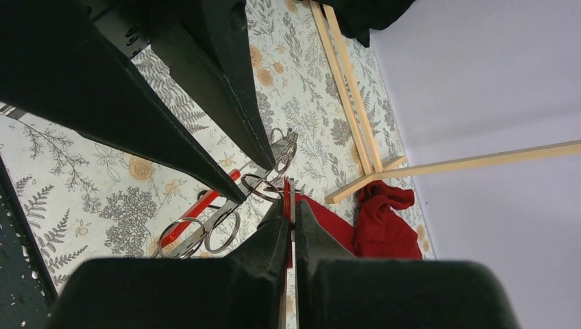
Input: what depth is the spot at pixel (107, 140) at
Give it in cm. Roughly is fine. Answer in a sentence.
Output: The spot at pixel (107, 140) appears at a camera distance of 8 centimeters.
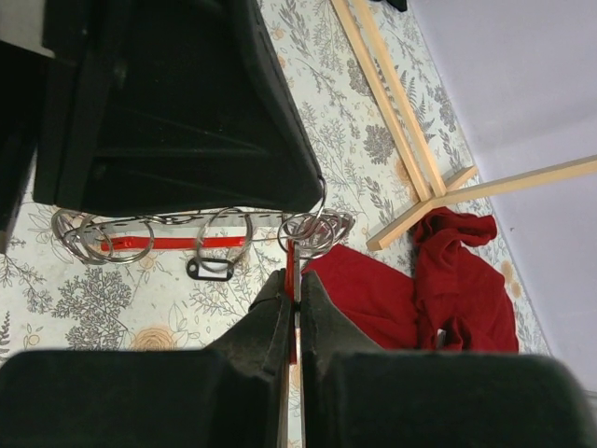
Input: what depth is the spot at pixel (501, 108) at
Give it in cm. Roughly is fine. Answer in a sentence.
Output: The spot at pixel (501, 108) appears at a camera distance of 65 centimeters.
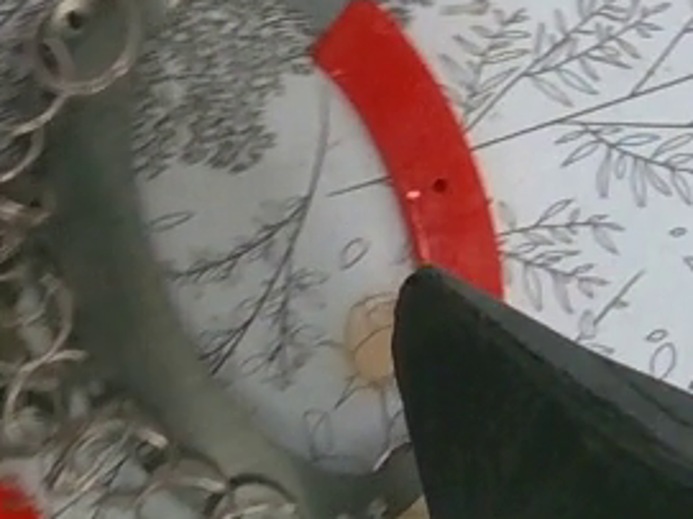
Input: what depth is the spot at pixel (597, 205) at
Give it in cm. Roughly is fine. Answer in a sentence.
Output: The spot at pixel (597, 205) appears at a camera distance of 25 centimeters.
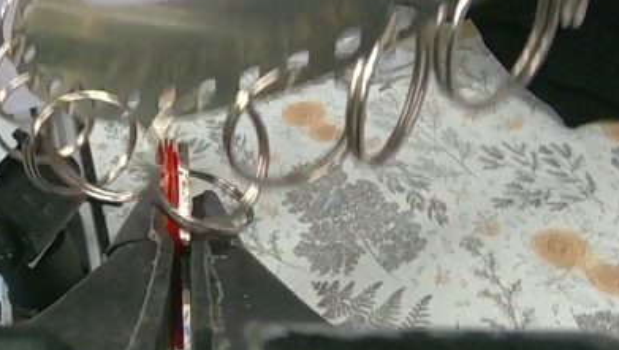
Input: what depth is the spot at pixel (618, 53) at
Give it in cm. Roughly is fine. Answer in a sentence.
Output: The spot at pixel (618, 53) appears at a camera distance of 67 centimeters.
